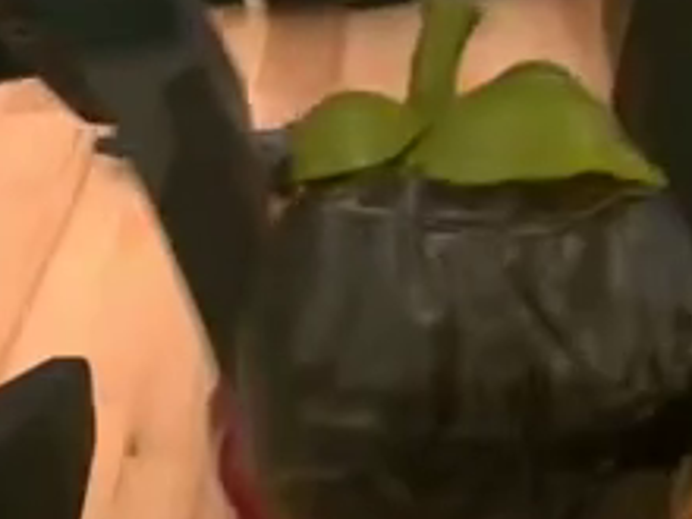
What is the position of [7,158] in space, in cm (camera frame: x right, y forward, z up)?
(-15.7, 46.8, 4.7)

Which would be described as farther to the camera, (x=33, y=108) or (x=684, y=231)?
(x=33, y=108)

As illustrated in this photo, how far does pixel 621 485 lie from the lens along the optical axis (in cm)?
11.1

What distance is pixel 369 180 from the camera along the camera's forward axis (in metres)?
0.118

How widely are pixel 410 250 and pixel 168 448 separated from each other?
230 millimetres

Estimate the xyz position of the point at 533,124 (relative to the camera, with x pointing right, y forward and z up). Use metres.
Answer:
(0.021, 0.115, 0.015)

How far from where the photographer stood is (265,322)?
117mm

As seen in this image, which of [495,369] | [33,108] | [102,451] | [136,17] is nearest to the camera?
[495,369]

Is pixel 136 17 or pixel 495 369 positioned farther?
pixel 136 17

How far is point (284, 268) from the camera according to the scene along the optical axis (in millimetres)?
117

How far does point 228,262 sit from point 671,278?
58mm

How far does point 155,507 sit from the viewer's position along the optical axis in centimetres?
30.5

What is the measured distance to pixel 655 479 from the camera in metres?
0.112

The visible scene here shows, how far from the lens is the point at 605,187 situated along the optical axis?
111 millimetres

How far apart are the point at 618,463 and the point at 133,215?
0.337m

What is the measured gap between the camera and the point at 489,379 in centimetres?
10.7

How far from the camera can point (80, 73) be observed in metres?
0.140

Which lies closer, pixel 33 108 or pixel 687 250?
pixel 687 250

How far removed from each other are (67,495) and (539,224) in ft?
0.180

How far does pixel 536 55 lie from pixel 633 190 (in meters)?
0.399

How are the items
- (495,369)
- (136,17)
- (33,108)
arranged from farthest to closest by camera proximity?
1. (33,108)
2. (136,17)
3. (495,369)

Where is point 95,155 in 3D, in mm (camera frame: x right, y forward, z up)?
(-114, 461, 48)

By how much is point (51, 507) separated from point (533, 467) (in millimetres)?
50
